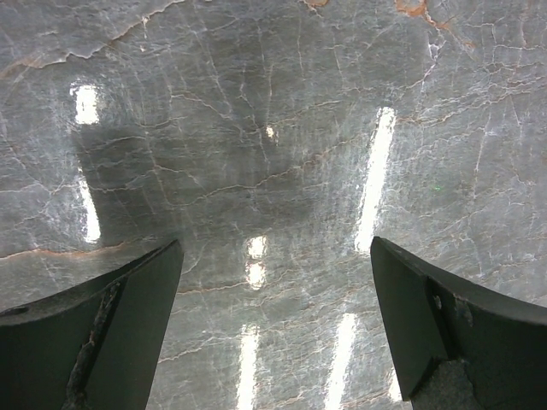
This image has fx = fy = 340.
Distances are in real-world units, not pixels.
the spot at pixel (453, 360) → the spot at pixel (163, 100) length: 12.8 cm
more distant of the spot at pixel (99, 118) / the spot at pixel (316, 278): The spot at pixel (316, 278)
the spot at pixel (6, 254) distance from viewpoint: 13.2 cm
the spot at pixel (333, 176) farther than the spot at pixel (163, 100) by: 3.4 cm
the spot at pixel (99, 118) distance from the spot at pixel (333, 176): 10.4 cm
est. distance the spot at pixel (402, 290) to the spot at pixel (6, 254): 15.1 cm
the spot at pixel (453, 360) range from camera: 7.9 cm
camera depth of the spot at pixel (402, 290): 11.0 cm
